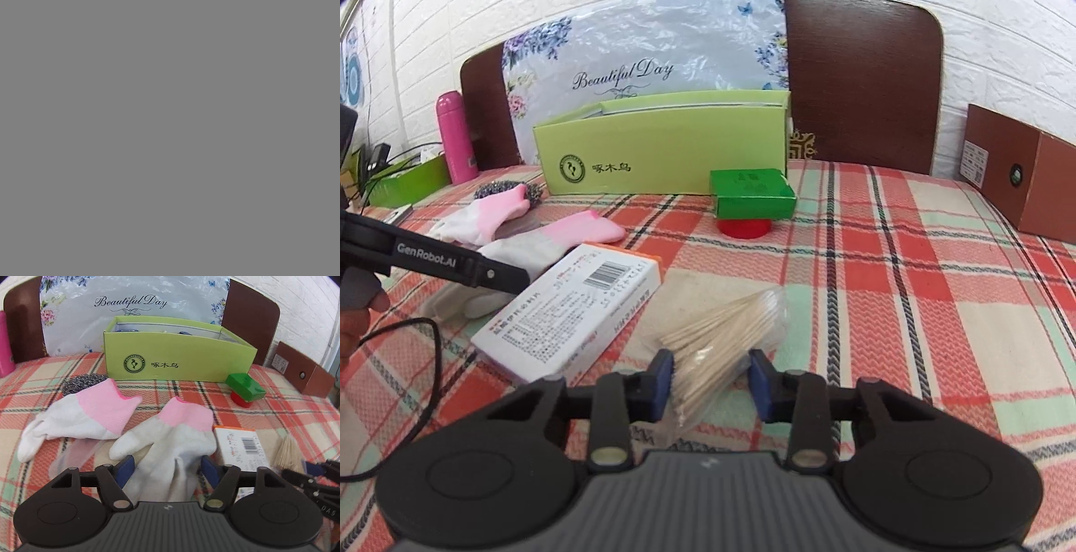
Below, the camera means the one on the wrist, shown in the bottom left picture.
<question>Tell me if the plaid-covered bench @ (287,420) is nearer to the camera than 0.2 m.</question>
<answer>no</answer>
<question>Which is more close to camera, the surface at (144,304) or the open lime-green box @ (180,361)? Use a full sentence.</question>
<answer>For the surface at (144,304) versus the open lime-green box @ (180,361), closer to the camera is the open lime-green box @ (180,361).</answer>
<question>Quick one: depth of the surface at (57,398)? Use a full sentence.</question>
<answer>The surface at (57,398) lies at roughly 0.210 m from the camera.</answer>
